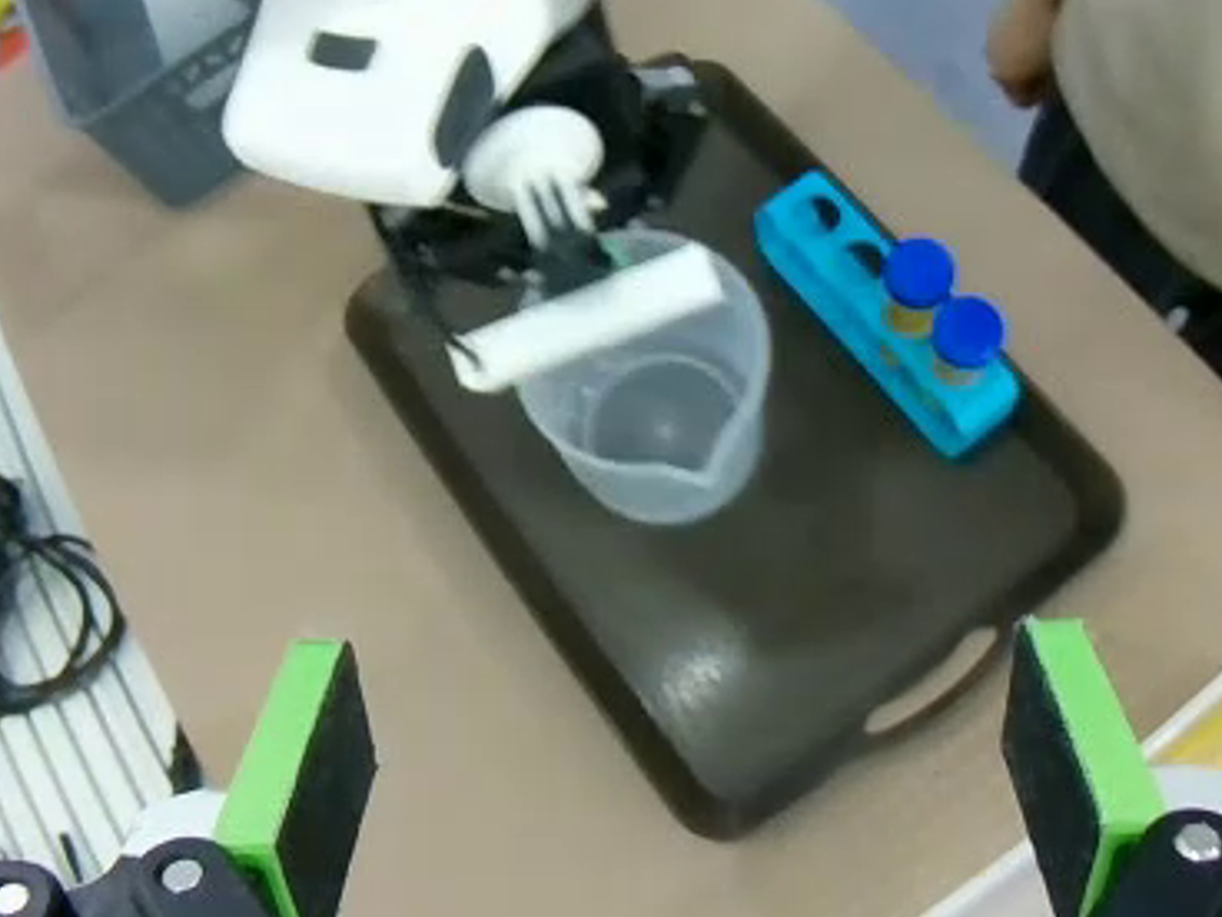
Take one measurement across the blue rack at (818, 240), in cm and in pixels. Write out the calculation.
Actual size ~ 17.4 cm
Edges: (780, 195), (994, 431)
Size in the image = sqrt((994 - 780)**2 + (431 - 195)**2) = 319 px
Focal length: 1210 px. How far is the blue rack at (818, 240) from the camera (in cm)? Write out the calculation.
Depth = focal length * actual size / size in the image = 1210 * 17.4 / 319 = 66.0 cm
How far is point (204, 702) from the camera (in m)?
0.650
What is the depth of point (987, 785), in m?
0.572
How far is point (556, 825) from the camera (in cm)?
59.5
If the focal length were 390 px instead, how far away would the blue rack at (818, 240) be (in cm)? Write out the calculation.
Depth = focal length * actual size / size in the image = 390 * 17.4 / 319 = 21.3 cm
